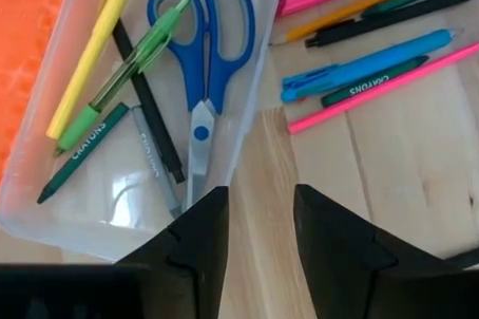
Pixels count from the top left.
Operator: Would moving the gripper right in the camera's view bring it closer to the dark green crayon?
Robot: No.
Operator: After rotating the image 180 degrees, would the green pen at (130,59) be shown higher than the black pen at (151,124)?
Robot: No.
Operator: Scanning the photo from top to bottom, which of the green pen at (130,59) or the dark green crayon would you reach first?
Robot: The green pen.
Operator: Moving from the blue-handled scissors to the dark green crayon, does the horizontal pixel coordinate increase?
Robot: No.
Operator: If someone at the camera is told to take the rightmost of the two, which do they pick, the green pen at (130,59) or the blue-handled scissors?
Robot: The blue-handled scissors.
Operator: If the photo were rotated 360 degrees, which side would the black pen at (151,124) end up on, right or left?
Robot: Left.
